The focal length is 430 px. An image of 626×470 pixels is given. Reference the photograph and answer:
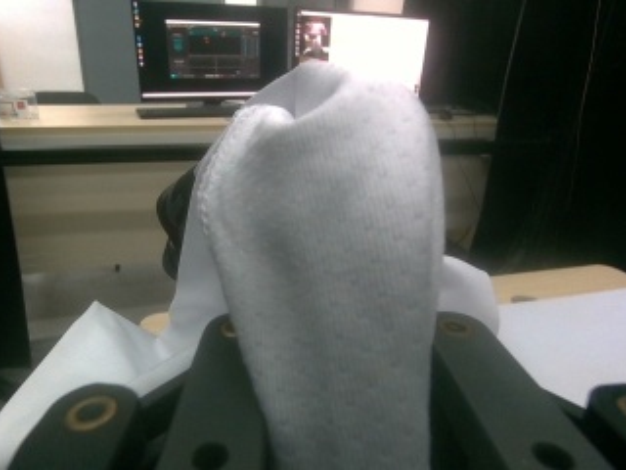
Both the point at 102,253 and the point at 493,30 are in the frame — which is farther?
the point at 493,30

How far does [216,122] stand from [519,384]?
4.798 feet

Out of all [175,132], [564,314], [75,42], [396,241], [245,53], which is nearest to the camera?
[396,241]

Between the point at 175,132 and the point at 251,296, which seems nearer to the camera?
the point at 251,296

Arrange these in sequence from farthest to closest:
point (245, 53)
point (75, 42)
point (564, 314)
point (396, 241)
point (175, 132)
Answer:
point (75, 42)
point (245, 53)
point (175, 132)
point (564, 314)
point (396, 241)

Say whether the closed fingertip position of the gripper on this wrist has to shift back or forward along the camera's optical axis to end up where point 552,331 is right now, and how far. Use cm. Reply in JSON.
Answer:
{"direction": "forward", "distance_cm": 43.0}

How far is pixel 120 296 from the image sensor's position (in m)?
1.628

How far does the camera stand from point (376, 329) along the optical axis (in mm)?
65

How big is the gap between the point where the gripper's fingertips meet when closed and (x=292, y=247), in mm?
49

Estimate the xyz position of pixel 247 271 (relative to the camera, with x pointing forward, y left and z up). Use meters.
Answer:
(0.068, 0.011, -0.006)

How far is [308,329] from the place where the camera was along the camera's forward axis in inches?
2.59

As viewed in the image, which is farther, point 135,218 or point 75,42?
point 75,42

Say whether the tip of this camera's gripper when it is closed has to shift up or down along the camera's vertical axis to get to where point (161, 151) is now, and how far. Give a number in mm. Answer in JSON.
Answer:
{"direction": "up", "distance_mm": 217}

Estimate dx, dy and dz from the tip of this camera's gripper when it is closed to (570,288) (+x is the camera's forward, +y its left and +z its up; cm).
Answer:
(57.6, -39.9, -7.7)

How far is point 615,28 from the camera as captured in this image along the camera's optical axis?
4.393 ft

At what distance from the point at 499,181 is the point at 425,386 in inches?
67.64

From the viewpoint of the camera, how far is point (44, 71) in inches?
136.70

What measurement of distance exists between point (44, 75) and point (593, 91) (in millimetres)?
3931

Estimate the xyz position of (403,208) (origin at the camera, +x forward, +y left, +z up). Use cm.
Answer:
(6.4, -1.3, 0.4)

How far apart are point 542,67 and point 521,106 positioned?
0.422 feet

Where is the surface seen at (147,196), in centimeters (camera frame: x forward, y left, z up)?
(141.3, 56.6, 13.0)

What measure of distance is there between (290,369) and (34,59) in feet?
14.328

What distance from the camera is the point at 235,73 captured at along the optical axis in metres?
1.689

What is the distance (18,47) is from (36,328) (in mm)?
3085

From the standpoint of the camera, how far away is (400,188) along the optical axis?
65mm

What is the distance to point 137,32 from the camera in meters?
1.485

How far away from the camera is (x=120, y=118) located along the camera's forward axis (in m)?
1.393
